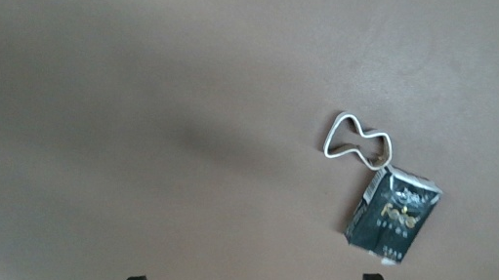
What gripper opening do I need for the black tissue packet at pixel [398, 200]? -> around 53 mm
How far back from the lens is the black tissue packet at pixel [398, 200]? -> around 305 mm
